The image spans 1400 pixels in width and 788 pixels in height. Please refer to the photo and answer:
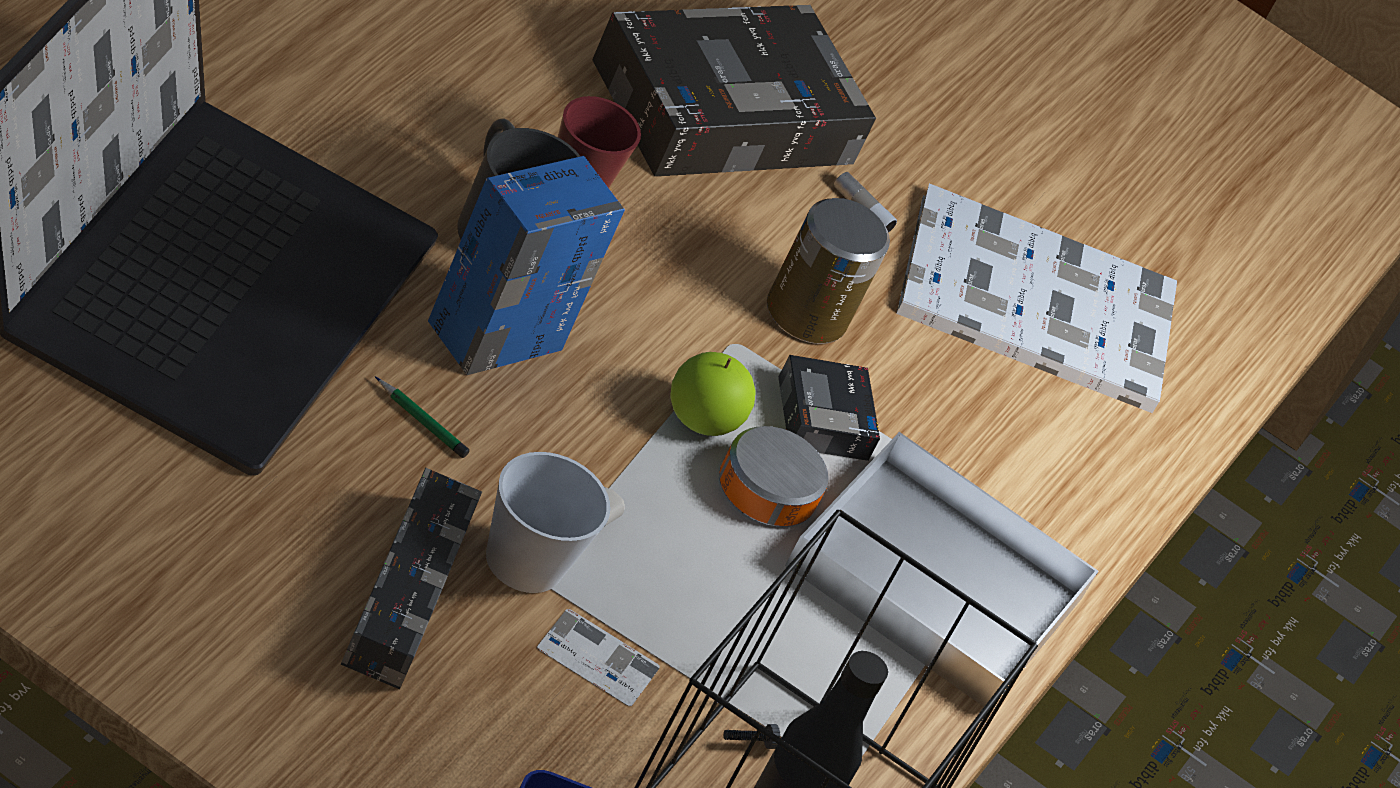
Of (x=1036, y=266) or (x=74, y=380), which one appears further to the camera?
(x=1036, y=266)

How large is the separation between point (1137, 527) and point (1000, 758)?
90.7cm

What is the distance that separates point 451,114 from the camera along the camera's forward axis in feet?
11.533

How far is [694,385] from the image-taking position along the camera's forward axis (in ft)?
10.840

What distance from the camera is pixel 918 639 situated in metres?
3.239

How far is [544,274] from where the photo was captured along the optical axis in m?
3.251

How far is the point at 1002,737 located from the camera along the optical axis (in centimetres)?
322.4

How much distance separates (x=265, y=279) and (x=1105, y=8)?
1.030 meters

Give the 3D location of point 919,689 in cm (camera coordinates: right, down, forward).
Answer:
(16.8, 22.6, 311.2)

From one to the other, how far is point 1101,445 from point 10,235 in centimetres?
96.8

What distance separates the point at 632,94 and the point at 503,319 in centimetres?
37.6

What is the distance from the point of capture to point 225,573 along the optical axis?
10.077 feet

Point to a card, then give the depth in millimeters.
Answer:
(598,657), 3138 millimeters

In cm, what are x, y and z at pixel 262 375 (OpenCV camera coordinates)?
(-34.5, -1.5, 320.9)

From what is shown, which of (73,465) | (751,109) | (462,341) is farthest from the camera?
(751,109)

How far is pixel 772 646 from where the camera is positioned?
10.522 feet

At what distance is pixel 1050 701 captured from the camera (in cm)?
439.2

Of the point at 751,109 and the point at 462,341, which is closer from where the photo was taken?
the point at 462,341

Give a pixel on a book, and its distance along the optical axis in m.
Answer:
(1039, 298), 3.583 m
